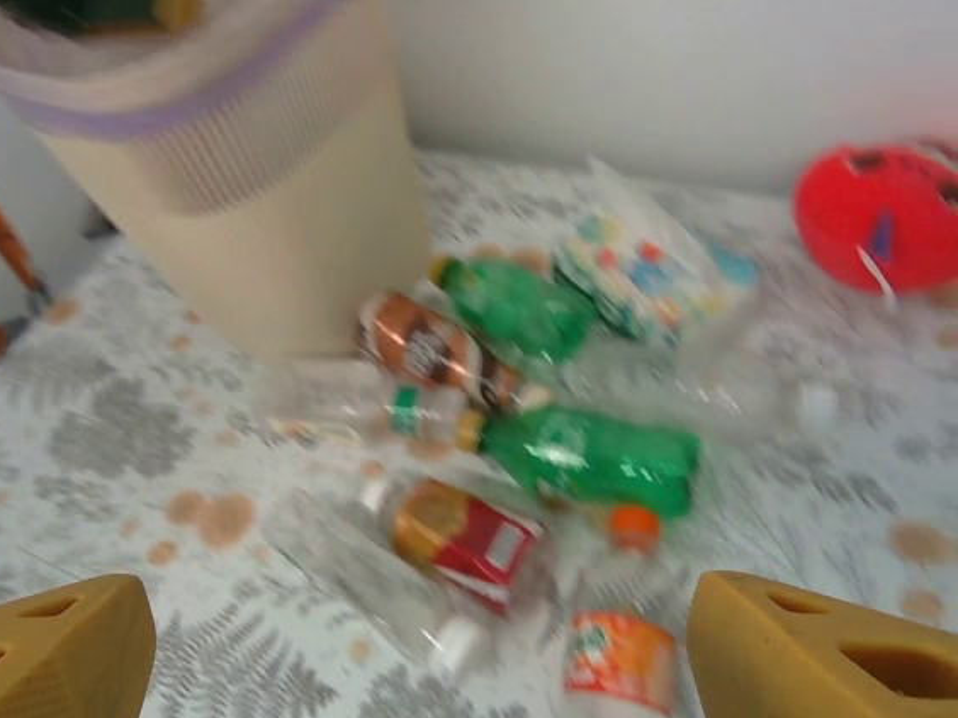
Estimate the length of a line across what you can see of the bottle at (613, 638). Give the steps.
Real size ≈ 5.4 cm
Opposite edges: (571, 636), (675, 642)
Size in the image = √((675 − 571)² + (642 − 636)²) = 104 px
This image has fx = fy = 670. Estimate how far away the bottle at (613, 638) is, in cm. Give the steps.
Depth = focal length × real size / size in the image = 670 × 5.4 / 104 = 34.8 cm
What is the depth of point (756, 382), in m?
0.446
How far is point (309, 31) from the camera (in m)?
0.382
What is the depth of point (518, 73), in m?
0.663
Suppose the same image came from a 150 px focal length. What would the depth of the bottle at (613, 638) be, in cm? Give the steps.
Depth = focal length × real size / size in the image = 150 × 5.4 / 104 = 7.8 cm
